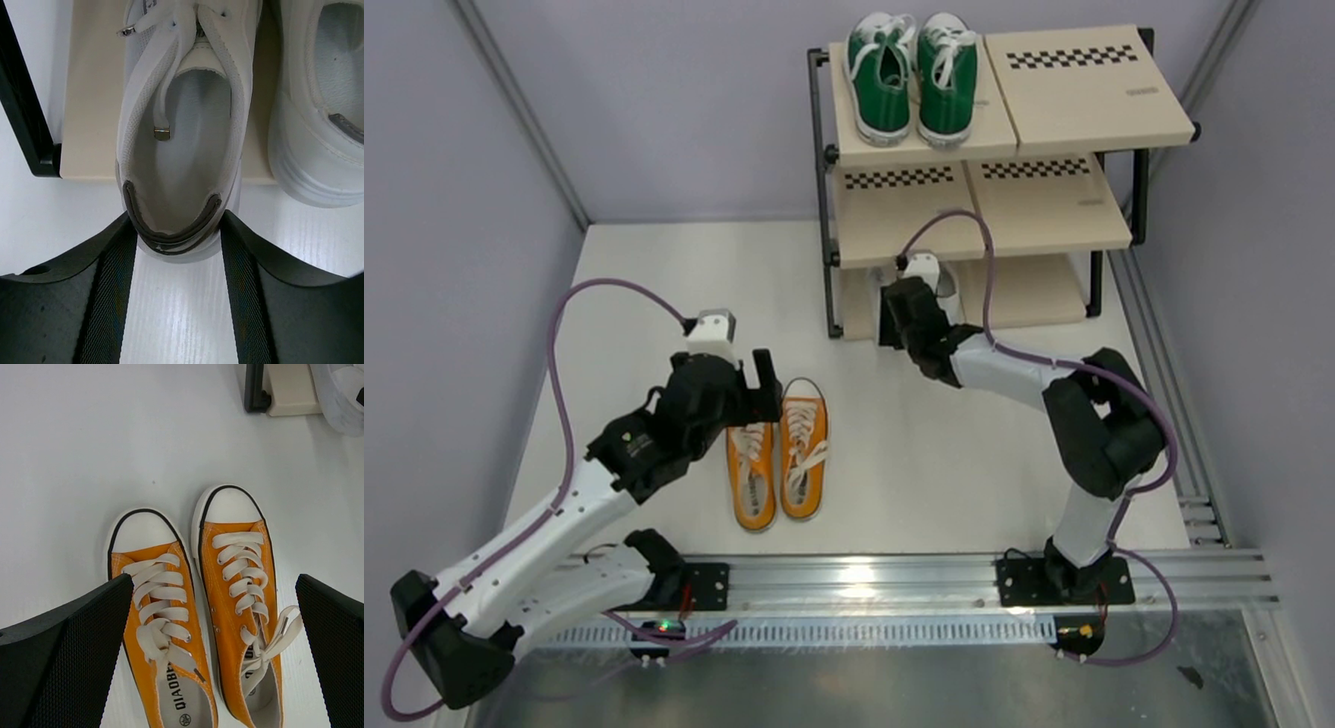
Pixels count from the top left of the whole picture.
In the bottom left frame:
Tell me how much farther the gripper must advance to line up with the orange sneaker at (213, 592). The orange sneaker at (213, 592): 7.2cm.
